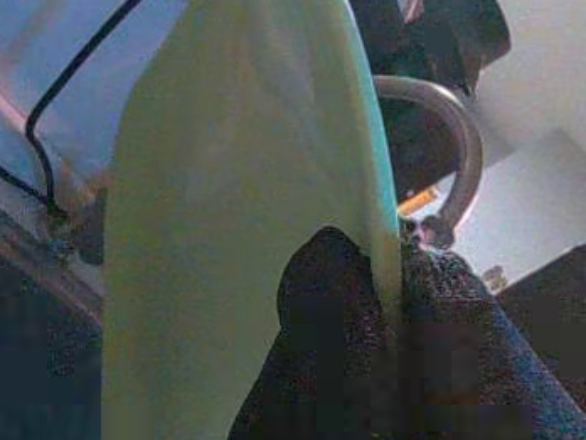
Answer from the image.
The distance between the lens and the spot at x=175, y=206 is 0.196m.
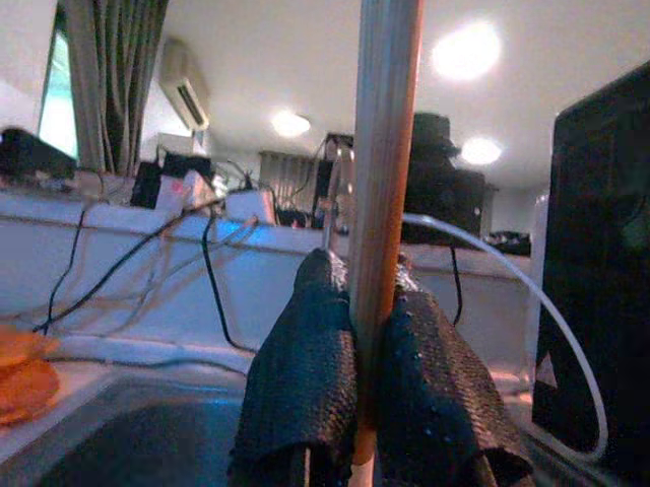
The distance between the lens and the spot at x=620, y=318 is 0.426m.
